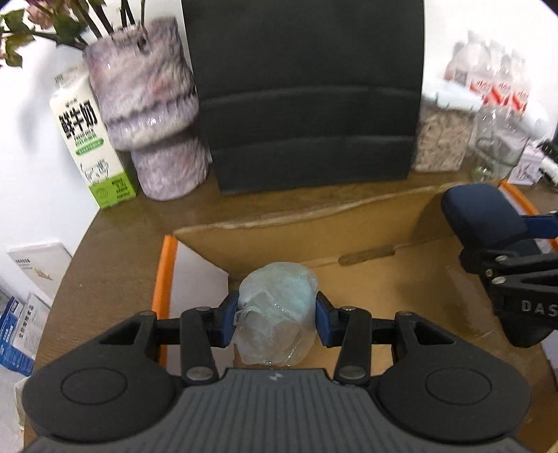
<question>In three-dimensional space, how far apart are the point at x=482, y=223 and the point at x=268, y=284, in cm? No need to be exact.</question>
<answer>15 centimetres.</answer>
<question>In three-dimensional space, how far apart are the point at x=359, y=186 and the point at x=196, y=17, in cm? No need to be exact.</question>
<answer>28 centimetres.</answer>
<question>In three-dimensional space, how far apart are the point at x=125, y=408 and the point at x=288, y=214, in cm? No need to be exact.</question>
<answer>17 centimetres.</answer>
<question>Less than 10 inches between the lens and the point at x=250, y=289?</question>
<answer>Yes.</answer>
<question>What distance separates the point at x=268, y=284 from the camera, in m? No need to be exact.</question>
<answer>0.14 metres.</answer>
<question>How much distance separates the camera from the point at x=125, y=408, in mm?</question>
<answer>40 millimetres.</answer>
